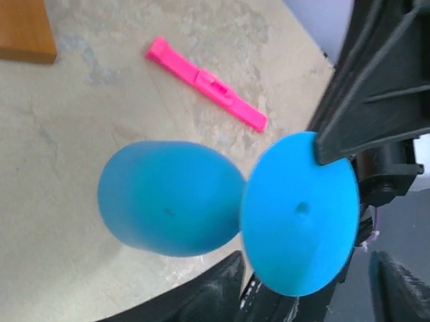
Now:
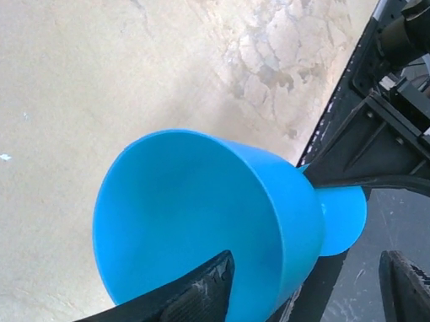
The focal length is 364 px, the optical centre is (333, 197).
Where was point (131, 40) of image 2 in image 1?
[29, 174]
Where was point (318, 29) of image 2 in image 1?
hidden
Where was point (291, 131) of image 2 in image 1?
hidden
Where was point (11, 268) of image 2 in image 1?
out of view
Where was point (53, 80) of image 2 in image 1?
out of view
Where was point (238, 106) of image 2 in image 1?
[158, 253]
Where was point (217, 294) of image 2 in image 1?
on the gripper
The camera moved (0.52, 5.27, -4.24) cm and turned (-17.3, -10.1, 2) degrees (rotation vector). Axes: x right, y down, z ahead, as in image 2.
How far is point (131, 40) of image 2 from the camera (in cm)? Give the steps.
Match in image 1: (29, 174)
Lens distortion: too large to triangulate
Depth by eye ~ 35.1 cm
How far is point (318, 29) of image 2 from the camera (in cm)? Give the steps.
Match in image 1: hidden, so can't triangulate
Depth by eye ~ 48.7 cm
